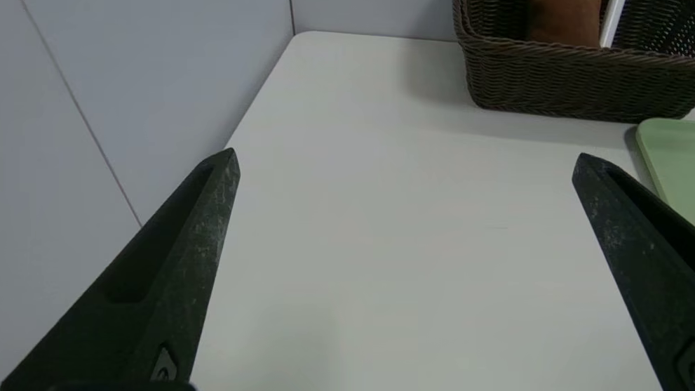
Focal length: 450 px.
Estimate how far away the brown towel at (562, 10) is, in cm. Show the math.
Actual span ≈ 7.7 cm
Opposite edges: (528, 9), (599, 13)
Span in the image = √((599 − 528)² + (13 − 9)²) = 71 px
Distance = focal length × actual span / span in the image = 450 × 7.7 / 71 = 48.8 cm
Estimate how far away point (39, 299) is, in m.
0.274
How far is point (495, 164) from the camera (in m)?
0.452
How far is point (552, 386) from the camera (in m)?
0.294
